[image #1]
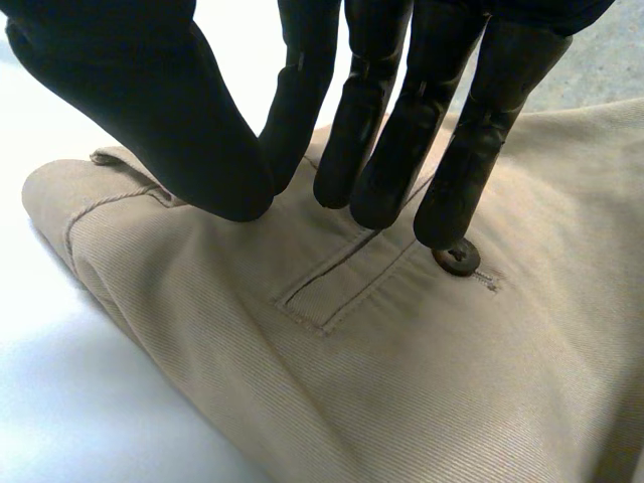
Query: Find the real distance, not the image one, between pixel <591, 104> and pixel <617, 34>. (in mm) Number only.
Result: 95
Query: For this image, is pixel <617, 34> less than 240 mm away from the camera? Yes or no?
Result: no
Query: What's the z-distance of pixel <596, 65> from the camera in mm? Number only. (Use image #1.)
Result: 556
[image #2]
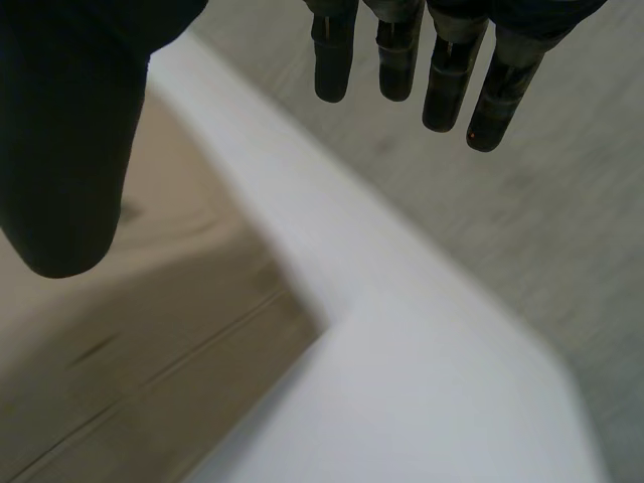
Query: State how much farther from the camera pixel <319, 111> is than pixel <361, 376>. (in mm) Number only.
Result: 250
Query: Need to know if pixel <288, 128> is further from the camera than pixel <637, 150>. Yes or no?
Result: yes
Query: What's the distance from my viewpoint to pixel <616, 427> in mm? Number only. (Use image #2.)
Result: 597
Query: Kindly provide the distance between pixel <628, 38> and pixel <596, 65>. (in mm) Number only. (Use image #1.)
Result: 43
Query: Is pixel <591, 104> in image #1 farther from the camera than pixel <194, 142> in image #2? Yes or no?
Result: yes
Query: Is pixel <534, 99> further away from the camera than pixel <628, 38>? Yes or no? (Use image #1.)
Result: yes
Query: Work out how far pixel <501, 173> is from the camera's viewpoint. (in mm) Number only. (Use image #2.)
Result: 559
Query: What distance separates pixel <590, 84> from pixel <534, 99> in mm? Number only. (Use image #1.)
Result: 76
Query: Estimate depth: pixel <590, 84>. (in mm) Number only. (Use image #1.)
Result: 560
